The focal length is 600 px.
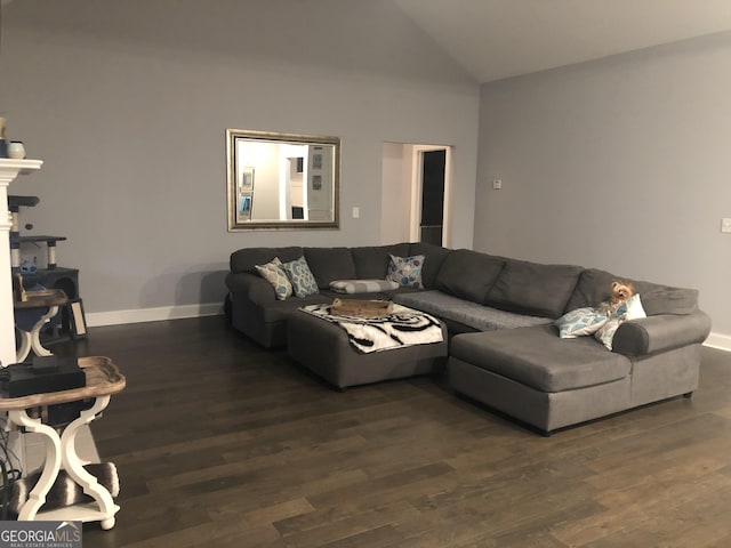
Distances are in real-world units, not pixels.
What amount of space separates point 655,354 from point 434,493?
1.88 meters

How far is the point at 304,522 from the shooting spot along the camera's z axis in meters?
2.50

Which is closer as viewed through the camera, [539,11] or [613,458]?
[613,458]

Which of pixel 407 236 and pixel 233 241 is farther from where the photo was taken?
pixel 407 236

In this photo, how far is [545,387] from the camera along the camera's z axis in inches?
132

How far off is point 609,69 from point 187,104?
4.29 meters

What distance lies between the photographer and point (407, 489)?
2.79 metres

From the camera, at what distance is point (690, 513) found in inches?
103

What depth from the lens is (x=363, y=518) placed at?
253cm

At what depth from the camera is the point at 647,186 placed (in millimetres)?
5918

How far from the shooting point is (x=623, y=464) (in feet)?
10.1

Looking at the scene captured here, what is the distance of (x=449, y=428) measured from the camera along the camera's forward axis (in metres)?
3.50

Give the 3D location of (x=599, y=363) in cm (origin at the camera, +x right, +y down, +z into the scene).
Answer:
(135, 52, 351)

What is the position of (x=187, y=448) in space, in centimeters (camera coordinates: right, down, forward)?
(-94, 92, 319)

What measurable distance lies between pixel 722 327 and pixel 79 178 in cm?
599

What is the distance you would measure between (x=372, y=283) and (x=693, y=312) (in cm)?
279

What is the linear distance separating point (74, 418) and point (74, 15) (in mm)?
4380

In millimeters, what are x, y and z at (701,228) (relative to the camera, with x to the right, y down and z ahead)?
(3043, -408, 5473)

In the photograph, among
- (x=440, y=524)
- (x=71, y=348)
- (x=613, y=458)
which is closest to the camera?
(x=440, y=524)

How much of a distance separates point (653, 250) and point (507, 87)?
280 centimetres

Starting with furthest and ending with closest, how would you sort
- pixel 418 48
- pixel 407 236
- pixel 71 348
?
pixel 407 236
pixel 418 48
pixel 71 348

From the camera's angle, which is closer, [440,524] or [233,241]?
[440,524]

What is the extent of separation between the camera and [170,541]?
2.34 meters
